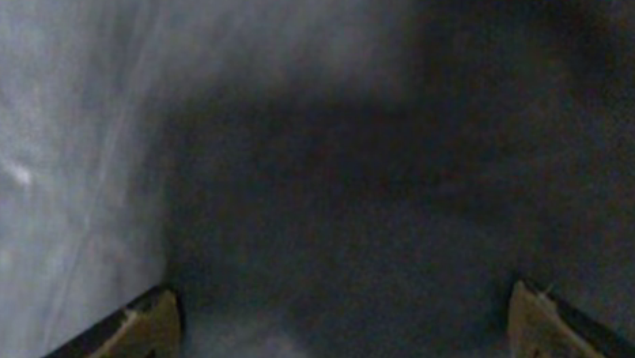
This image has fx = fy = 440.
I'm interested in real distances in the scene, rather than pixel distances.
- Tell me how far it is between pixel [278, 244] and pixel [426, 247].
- 32 mm
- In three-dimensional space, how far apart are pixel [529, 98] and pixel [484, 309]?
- 47 mm
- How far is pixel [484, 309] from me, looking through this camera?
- 97 mm
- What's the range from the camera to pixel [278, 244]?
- 98 mm
